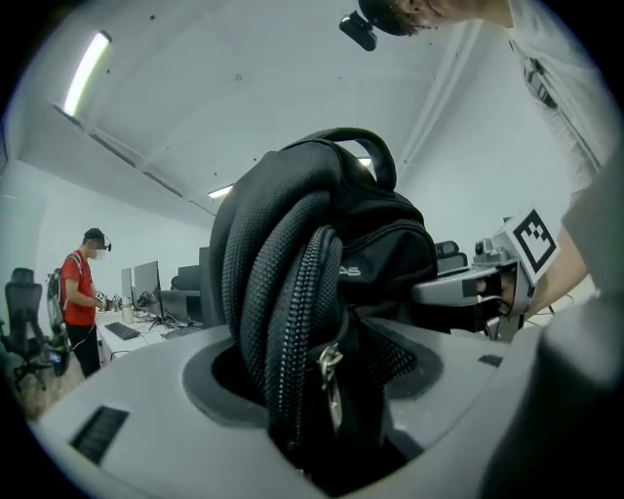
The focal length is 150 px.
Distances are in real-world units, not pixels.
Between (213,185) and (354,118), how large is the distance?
11.060ft

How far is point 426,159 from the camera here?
6.649 feet

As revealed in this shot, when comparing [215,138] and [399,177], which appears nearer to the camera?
[215,138]

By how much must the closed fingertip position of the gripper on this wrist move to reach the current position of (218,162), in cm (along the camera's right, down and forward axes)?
(-194.8, -179.9, 232.5)

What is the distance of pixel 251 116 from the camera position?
170.6 centimetres

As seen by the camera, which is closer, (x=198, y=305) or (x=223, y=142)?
(x=198, y=305)

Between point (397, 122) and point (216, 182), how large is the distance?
12.995ft

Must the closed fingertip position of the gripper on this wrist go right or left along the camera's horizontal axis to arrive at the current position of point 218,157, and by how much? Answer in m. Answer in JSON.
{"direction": "left", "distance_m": 1.881}

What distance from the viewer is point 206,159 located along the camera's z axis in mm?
2271

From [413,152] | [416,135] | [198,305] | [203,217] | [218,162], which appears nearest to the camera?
[198,305]

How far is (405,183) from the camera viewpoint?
2.945m

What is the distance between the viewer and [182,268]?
3.469 ft

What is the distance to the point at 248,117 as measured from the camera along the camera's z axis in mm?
1708

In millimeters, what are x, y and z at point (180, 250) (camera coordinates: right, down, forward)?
(-3148, 74, 2770)

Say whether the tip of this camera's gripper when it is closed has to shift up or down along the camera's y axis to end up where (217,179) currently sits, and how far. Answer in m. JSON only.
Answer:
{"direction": "up", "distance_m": 1.640}

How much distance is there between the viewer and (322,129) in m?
2.108

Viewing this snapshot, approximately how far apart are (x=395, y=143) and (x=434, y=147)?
868 millimetres

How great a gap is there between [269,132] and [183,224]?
298.7 centimetres

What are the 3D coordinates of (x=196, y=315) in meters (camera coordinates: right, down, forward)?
(-0.846, 0.486, 0.835)

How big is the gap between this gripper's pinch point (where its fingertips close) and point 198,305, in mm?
1162

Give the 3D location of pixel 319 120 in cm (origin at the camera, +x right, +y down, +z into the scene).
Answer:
(8.0, -206.5, 193.5)

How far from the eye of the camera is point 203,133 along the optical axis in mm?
1733

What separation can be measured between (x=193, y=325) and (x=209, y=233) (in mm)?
3853

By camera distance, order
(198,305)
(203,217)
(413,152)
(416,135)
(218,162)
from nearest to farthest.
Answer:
(198,305) → (416,135) → (413,152) → (218,162) → (203,217)

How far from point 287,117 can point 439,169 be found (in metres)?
2.562

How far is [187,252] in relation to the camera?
2.959 m
